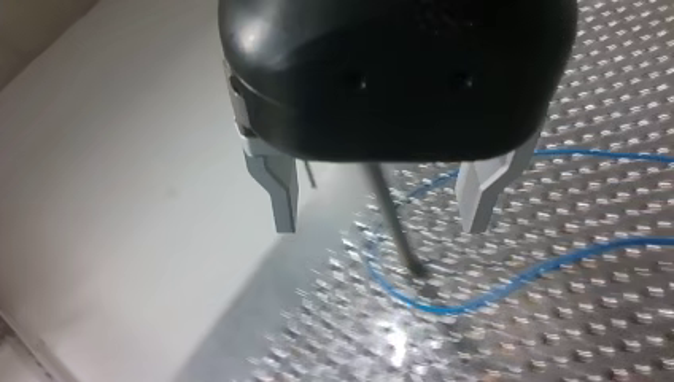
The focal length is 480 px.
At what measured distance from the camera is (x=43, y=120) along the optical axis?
183.5 cm

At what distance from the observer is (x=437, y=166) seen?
399 millimetres

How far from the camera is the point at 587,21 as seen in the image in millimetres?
441

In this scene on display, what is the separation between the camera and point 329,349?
34.4 cm

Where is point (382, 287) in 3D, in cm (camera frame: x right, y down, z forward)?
(3.0, 6.0, 35.8)

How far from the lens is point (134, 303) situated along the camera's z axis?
1.28m

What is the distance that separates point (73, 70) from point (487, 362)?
2125 millimetres

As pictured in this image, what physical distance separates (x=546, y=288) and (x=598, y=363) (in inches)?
2.14

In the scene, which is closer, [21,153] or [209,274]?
[209,274]

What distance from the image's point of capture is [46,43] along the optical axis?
6.884 ft

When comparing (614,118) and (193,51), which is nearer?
(614,118)

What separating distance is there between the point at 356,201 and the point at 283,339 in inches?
4.95

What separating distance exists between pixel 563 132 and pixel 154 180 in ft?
4.39

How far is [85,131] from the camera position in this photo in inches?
68.01

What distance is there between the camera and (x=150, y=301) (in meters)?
1.27

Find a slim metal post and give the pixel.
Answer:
(393,226)

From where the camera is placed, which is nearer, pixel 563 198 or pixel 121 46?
pixel 563 198

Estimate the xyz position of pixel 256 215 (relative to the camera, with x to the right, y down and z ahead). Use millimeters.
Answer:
(-232, 26, 1305)
